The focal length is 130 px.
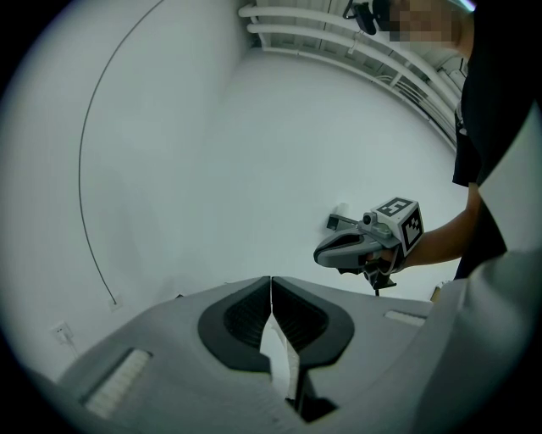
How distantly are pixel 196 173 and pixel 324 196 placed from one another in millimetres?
921

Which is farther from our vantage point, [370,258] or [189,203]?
[189,203]

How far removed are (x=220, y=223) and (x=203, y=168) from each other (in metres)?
0.415

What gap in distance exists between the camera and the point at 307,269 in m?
0.888

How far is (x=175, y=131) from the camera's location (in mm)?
592

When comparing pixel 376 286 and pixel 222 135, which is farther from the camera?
pixel 222 135

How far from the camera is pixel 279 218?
0.853 metres

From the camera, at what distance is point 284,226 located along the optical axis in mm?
859

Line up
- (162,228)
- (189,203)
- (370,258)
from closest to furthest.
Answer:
(370,258), (162,228), (189,203)

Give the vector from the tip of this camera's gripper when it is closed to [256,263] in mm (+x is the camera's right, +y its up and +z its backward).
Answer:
(-120, -292, -791)

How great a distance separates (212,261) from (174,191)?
59.0 cm

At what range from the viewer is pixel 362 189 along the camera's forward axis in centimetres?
78.2

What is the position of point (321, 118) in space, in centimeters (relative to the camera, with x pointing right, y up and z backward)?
(35.2, 69.2, -73.7)

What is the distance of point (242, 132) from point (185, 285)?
133.6cm

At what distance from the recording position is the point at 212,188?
0.837m

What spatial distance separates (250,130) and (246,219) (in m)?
0.614

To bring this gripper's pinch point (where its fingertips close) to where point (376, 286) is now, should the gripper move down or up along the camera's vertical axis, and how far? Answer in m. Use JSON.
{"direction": "down", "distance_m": 0.085}

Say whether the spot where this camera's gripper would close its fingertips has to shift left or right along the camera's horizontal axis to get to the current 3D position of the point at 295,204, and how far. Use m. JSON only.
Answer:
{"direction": "right", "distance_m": 0.149}

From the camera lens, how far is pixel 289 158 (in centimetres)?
79.3

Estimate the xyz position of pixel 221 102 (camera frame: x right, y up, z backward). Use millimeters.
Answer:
(-384, 871, -752)

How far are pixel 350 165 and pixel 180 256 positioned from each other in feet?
4.839

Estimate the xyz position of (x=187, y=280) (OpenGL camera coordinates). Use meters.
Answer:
(-0.733, -0.567, -0.928)

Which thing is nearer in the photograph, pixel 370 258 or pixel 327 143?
pixel 370 258

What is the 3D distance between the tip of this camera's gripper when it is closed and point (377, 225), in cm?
20.3

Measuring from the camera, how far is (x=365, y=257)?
0.173 m

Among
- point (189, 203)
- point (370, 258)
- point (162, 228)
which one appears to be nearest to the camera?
point (370, 258)

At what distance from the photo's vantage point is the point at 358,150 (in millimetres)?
749
